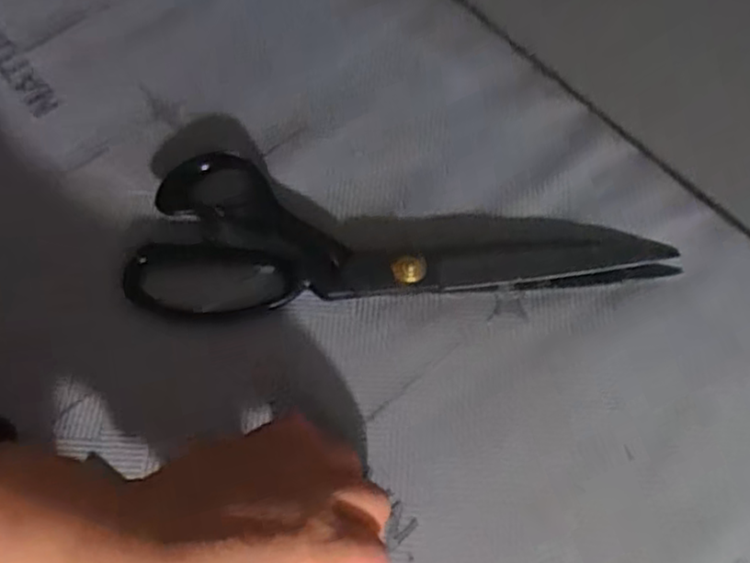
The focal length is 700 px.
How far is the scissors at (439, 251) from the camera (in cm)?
39.0
